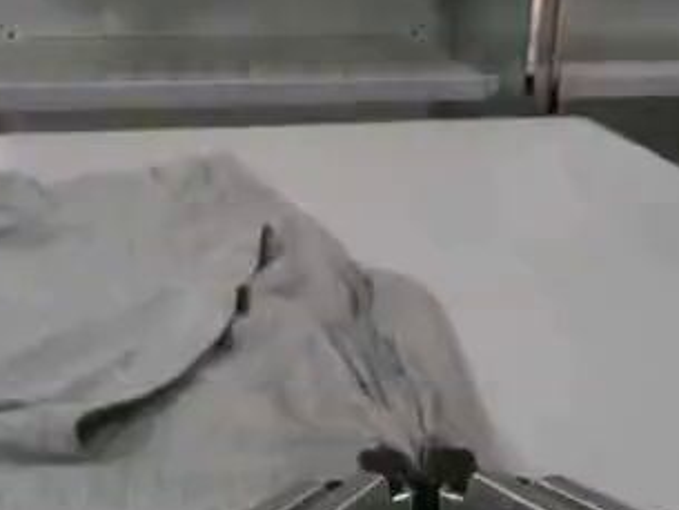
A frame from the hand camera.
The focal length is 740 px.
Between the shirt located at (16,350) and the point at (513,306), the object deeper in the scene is the point at (513,306).
